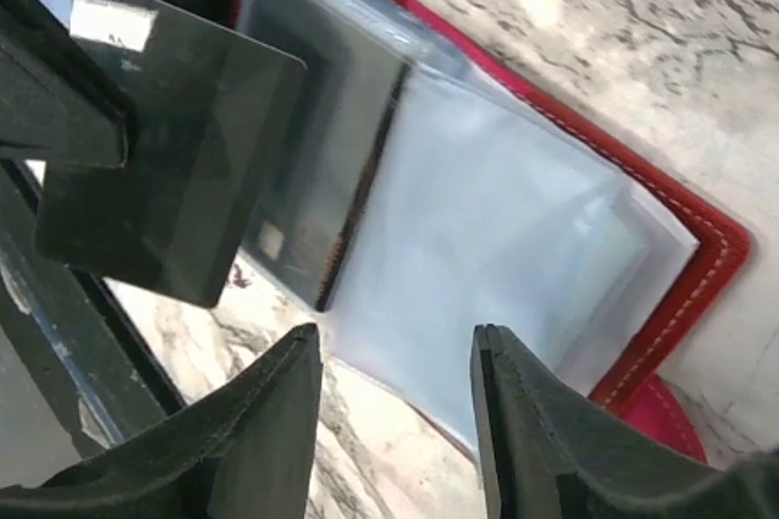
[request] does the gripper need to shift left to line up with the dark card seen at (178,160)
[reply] yes
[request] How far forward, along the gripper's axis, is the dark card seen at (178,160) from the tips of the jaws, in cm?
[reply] 5.0
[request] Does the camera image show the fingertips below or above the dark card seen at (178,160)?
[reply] below
